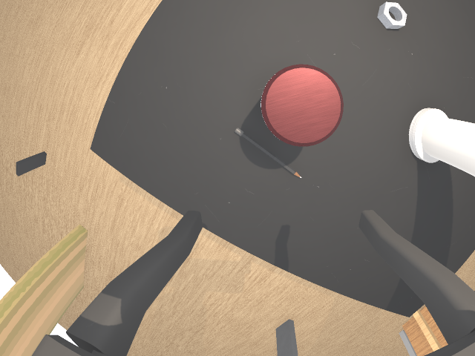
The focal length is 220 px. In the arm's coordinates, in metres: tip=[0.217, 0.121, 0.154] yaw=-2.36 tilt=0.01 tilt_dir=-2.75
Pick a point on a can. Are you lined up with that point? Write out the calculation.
Can: at (302, 105)
Where the gripper would land: (272, 155)
Error right in the picture ≈ 0.020 m
Error up in the picture ≈ 0.069 m
Picture right, in the arm's axes = (cos(yaw), sin(yaw)) = (cos(-2.36), sin(-2.36)) = (-0.710, -0.704)
Picture up, in the arm's axes = (-sin(yaw), cos(yaw)) = (0.704, -0.710)
Move = error right × picture right + error up × picture up = 0.020 × (-0.710, -0.704) + 0.069 × (0.704, -0.710) = (0.034, -0.063) m
Goal = tip + move = (0.217, 0.121) + (0.034, -0.063) = (0.251, 0.058) m
Length of the move = √(0.034² + (-0.063)²) = 0.072 m
Lined up (within 0.02 m)? 0.072 ≥ 0.02, so no
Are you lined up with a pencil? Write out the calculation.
Pencil: at (266, 152)
Where the gripper would land: (272, 155)
Error right in the picture ≈ -0.008 m
Error up in the picture ≈ 0.005 m
Picture right, in the arm's axes = (cos(yaw), sin(yaw)) = (cos(-2.36), sin(-2.36)) = (-0.710, -0.704)
Picture up, in the arm's axes = (-sin(yaw), cos(yaw)) = (0.704, -0.710)
Move = error right × picture right + error up × picture up = -0.008 × (-0.710, -0.704) + 0.005 × (0.704, -0.710) = (0.009, 0.002) m
Goal = tip + move = (0.217, 0.121) + (0.009, 0.002) = (0.226, 0.123) m
Length of the move = √(0.009² + 0.002²) = 0.009 m
Lined up (within 0.02 m)? 0.009 < 0.02, so yes
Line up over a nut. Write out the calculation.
Nut: at (396, 13)
Where the gripper would land: (272, 155)
Error right in the picture ≈ 0.185 m
Error up in the picture ≈ 0.231 m
Picture right, in the arm's axes = (cos(yaw), sin(yaw)) = (cos(-2.36), sin(-2.36)) = (-0.710, -0.704)
Picture up, in the arm's axes = (-sin(yaw), cos(yaw)) = (0.704, -0.710)
Move = error right × picture right + error up × picture up = 0.185 × (-0.710, -0.704) + 0.231 × (0.704, -0.710) = (0.031, -0.294) m
Goal = tip + move = (0.217, 0.121) + (0.031, -0.294) = (0.248, -0.173) m
Length of the move = √(0.031² + (-0.294)²) = 0.296 m
Already lined up (within 0.02 m)? 0.296 ≥ 0.02, so no
